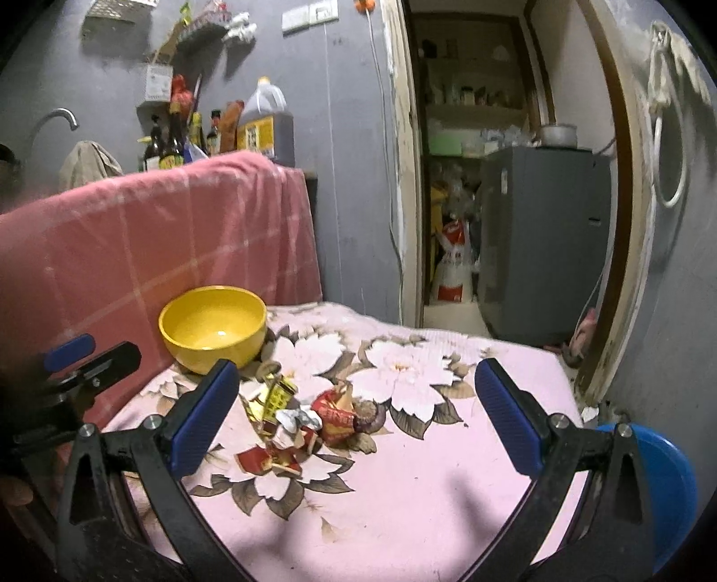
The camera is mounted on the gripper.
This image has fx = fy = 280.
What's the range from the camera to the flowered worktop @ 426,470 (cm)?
About 16.4 centimeters
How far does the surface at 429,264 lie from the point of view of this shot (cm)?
About 154.0 centimeters
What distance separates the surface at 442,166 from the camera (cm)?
About 156.7 centimeters
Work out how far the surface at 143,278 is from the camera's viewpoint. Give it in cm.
About 25.2 centimeters
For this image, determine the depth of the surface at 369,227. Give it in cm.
About 67.4 centimeters
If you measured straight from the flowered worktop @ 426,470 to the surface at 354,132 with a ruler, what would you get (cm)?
About 67.1 centimeters
